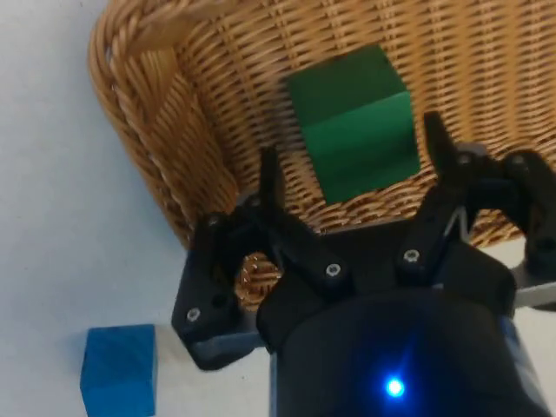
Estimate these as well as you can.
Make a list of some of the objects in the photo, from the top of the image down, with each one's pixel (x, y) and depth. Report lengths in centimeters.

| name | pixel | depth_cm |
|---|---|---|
| wicker basket | [192, 90] | 27.0 |
| green cube | [353, 110] | 23.0 |
| blue cube | [119, 368] | 37.6 |

